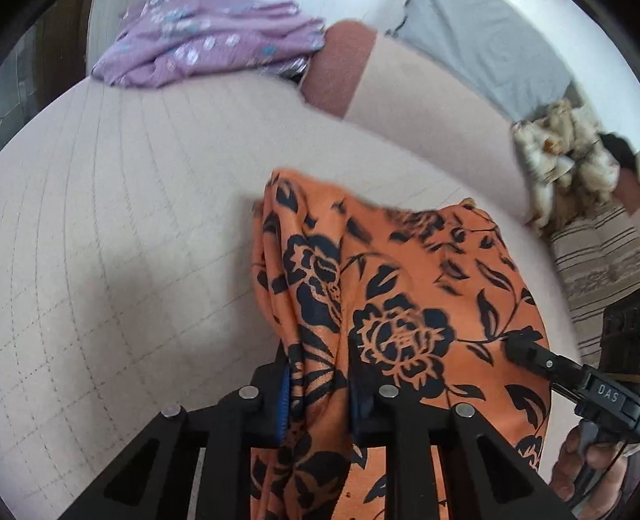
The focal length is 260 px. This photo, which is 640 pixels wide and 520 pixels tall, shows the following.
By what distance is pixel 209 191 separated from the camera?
20.1 centimetres

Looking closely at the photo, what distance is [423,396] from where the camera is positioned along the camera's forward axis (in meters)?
0.125

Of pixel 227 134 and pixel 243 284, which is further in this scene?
pixel 227 134

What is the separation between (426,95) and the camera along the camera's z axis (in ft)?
1.356

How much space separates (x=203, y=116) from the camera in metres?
0.264

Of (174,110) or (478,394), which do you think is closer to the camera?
(478,394)

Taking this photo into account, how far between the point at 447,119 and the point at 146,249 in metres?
0.574

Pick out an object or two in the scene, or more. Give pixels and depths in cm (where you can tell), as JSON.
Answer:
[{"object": "orange flowered cloth", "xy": [398, 292], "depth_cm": 15.8}, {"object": "quilted bed cover", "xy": [108, 250], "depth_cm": 13.7}, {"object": "grey pillow", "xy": [481, 47]}, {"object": "purple flowered cloth", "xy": [208, 39]}, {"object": "pink bolster", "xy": [340, 64], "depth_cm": 38.6}, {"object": "striped cover", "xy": [597, 259]}]

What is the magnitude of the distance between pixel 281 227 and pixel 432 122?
19.25 inches

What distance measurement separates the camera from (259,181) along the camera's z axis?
231mm

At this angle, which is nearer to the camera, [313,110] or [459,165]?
[313,110]

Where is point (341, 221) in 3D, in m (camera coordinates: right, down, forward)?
(0.014, -0.025, 0.166)

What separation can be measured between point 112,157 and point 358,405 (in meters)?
0.294

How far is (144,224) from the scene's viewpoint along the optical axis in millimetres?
161

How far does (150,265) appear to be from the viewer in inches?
5.78

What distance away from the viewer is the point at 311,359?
0.098m

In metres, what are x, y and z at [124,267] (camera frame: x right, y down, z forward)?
(-0.134, 0.003, 0.137)

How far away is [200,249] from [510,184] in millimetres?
713
